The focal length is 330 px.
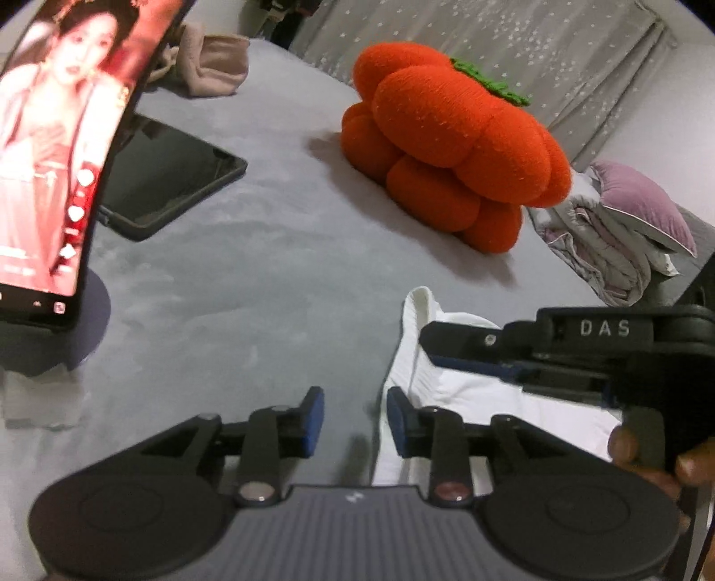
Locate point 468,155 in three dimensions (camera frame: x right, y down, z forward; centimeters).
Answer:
(13.1, -18.4, 33.8)

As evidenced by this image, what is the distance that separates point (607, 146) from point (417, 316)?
2677mm

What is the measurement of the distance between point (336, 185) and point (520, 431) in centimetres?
36.8

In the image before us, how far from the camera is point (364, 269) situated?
0.296 meters

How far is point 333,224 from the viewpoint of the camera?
0.321 metres

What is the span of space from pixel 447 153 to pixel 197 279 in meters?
0.302

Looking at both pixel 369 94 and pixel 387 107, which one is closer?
pixel 387 107

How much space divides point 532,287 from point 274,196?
484 mm

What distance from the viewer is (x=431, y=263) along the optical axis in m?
0.377

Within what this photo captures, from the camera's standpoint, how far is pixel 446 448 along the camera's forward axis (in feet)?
0.264

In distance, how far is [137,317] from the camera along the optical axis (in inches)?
6.17

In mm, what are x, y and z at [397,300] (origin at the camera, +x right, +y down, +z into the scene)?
(37, -13, 290)

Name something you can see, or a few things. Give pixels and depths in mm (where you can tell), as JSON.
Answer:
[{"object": "orange pumpkin cushion", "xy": [452, 143], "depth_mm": 327}, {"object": "grey bed", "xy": [267, 291], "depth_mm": 219}, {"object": "dark tablet", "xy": [165, 178], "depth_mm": 229}, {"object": "lit phone", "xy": [48, 156]}]

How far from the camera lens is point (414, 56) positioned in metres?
0.333

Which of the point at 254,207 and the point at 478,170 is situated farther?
the point at 478,170

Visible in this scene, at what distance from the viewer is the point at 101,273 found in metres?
0.158

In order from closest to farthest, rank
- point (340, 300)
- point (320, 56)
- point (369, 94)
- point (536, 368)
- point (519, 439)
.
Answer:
point (519, 439), point (536, 368), point (340, 300), point (369, 94), point (320, 56)

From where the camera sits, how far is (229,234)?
0.237 meters
